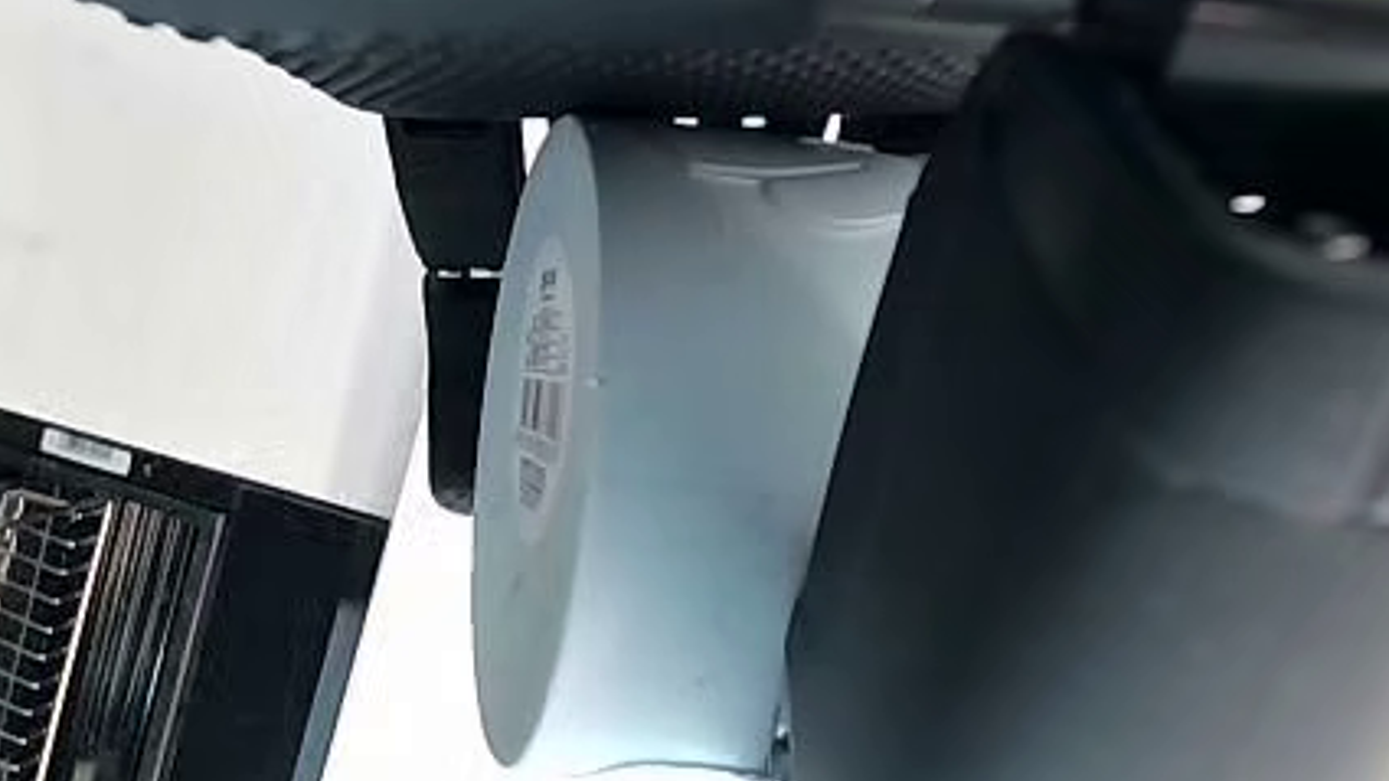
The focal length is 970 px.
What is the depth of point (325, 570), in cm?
62.8
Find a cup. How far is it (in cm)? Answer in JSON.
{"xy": [652, 465], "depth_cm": 7.4}
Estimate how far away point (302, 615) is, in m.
0.633
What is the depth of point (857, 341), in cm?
7.5
